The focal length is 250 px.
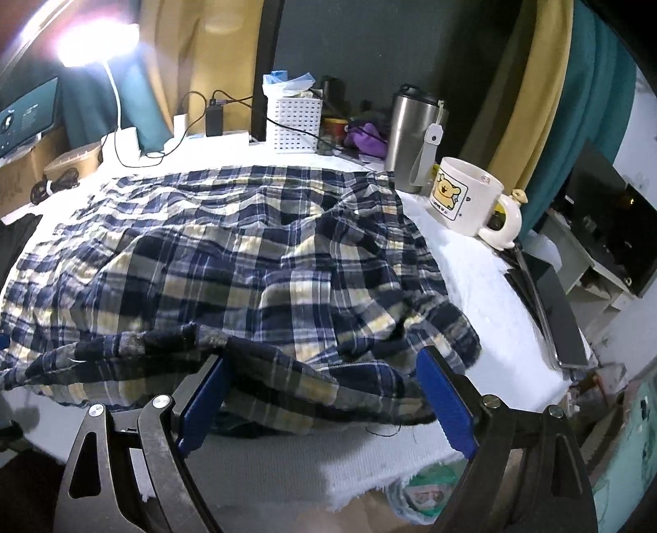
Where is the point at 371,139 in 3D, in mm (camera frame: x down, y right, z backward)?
(-263, 84, -411)

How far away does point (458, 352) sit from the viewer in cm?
14.5

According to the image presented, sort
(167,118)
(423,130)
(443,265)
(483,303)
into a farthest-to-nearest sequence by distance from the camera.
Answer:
(167,118) → (423,130) → (443,265) → (483,303)

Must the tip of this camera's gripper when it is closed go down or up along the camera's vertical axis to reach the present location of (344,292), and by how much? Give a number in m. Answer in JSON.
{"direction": "up", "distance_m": 0.028}

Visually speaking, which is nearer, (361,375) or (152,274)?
(361,375)

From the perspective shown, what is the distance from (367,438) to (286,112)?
479 mm

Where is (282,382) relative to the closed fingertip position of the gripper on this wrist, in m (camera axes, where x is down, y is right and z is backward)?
(0.009, -0.021, 0.024)

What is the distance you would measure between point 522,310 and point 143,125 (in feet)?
2.392

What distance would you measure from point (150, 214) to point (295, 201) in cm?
18.5

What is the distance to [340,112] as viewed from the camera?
0.507 m

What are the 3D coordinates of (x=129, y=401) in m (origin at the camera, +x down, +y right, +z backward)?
(0.062, -0.102, -0.090)

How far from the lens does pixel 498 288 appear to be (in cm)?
23.7

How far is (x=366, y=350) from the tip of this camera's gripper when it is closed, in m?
0.037

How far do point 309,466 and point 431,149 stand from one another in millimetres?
379

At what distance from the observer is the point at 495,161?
49.2 cm

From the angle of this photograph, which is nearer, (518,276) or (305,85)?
(518,276)

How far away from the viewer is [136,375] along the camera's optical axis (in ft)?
0.304

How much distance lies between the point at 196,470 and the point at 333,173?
0.359 meters

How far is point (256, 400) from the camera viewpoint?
0.106 meters

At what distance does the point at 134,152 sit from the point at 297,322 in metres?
0.563

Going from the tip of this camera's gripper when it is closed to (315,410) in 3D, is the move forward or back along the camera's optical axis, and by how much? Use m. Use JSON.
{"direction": "back", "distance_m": 0.020}

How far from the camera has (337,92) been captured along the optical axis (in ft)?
1.531

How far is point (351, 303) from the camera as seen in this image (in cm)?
18.6

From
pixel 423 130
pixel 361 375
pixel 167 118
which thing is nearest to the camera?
pixel 361 375

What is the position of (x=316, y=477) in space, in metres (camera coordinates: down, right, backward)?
(0.109, -0.005, -0.109)

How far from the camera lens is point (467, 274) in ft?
0.808

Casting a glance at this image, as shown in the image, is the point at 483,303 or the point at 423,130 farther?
the point at 423,130
